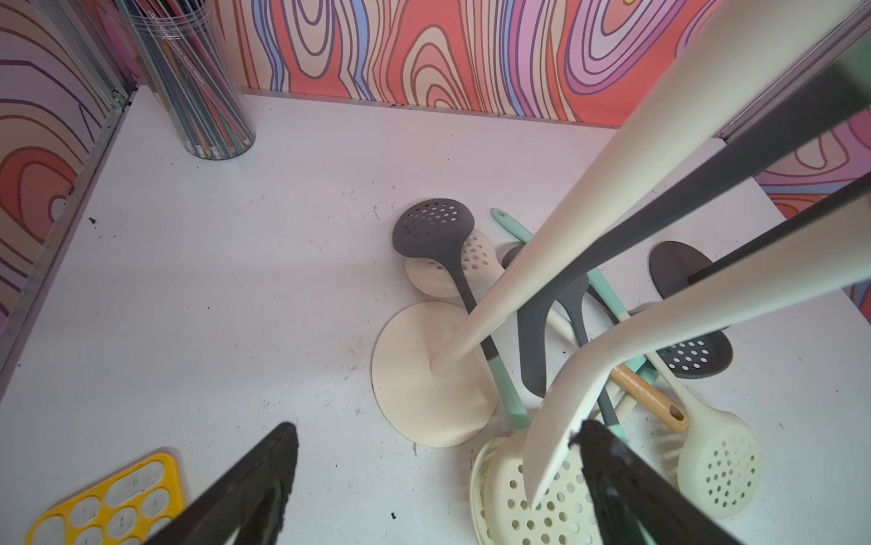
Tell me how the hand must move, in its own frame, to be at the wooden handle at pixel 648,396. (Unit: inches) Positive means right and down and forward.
(9, 6, 6)

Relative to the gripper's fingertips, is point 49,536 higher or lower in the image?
lower

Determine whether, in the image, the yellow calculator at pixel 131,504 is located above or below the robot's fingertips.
below

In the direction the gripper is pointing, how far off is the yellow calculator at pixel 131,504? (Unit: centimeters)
6

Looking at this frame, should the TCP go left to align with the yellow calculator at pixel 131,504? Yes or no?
yes

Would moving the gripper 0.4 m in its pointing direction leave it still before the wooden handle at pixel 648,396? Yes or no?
no

